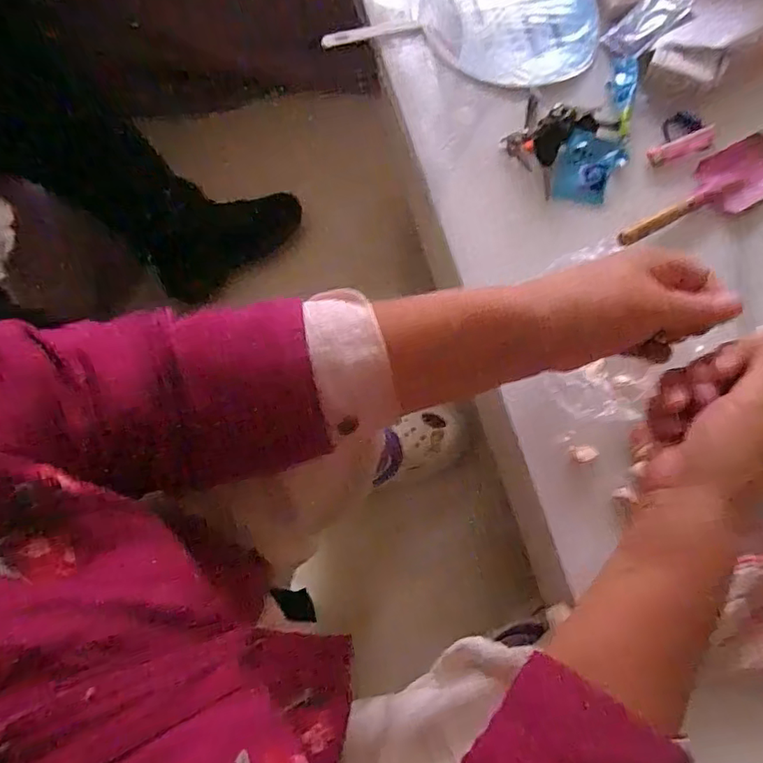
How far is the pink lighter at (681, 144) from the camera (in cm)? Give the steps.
Endpoints: (647, 161), (714, 135)
Actual size: about 7.7 cm
Apparent size = sqrt((714 - 647)^2 + (161 - 135)^2) = 72 px
Focal length: about 530 px
Depth = focal length * actual size / apparent size = 530 * 7.7 / 72 = 56.7 cm
